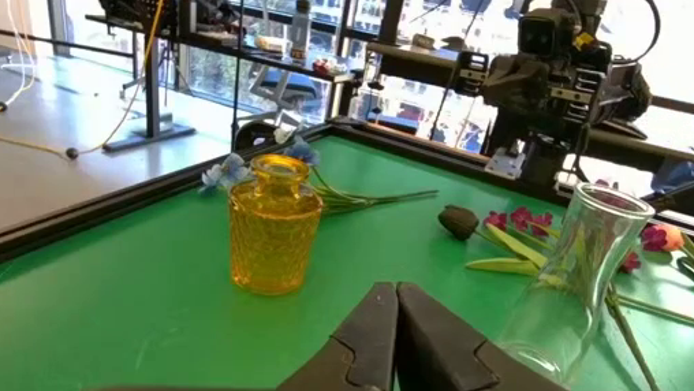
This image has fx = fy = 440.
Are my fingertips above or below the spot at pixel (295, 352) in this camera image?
above
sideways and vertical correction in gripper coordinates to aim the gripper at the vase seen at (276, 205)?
left: 6.3 cm, down: 4.2 cm
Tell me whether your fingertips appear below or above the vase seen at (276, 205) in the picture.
below
